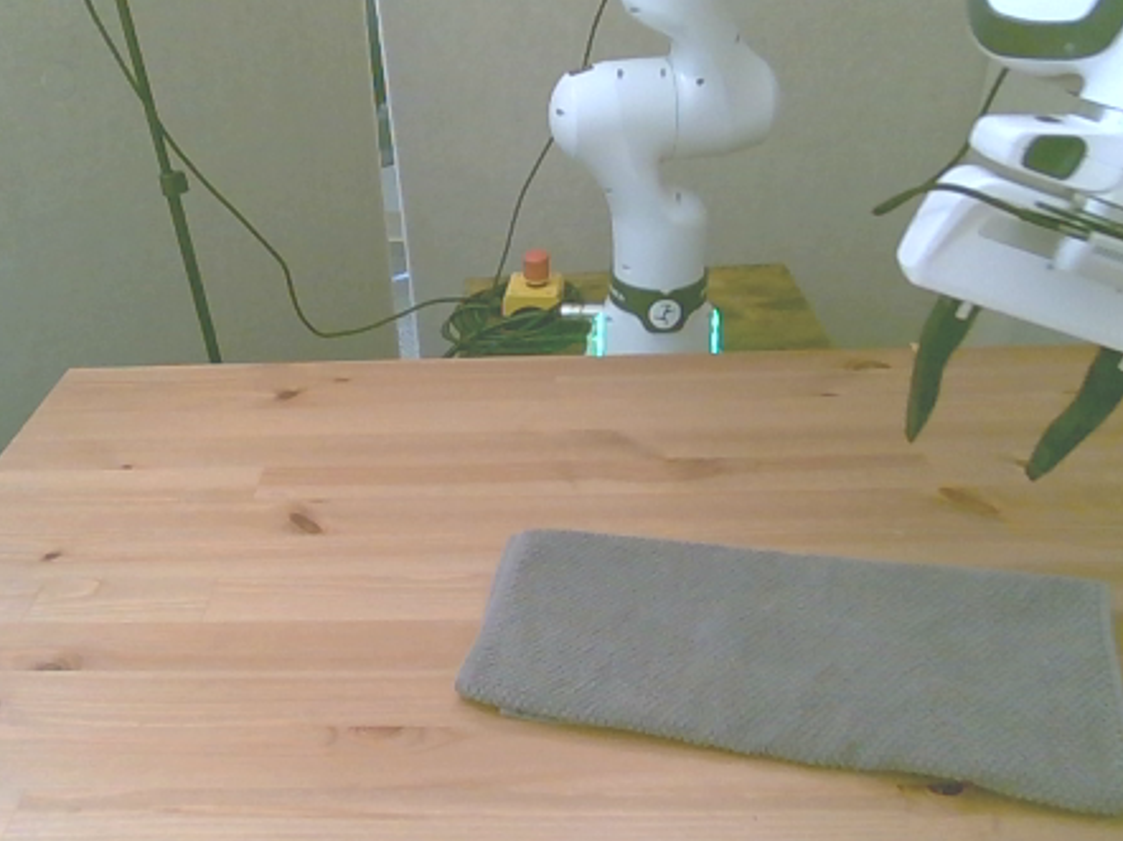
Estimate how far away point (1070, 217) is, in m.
0.572
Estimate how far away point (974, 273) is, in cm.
59.2
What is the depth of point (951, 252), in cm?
58.9
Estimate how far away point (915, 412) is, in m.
0.643
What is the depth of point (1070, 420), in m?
0.630
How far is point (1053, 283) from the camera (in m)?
0.589
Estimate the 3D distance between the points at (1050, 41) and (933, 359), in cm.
19.1
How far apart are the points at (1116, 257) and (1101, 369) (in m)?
0.072
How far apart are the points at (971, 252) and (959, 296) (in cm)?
3.0
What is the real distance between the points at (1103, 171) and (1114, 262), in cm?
6.6
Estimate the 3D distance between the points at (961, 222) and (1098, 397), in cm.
15.2
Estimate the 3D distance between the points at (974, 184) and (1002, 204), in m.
0.026
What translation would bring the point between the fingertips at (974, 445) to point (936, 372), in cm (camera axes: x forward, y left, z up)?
-2.9, 3.8, 4.7
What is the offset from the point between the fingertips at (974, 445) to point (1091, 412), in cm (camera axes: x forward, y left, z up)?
-3.0, -6.0, 2.1
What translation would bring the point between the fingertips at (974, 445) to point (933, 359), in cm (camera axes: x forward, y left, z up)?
-3.1, 4.0, 5.5
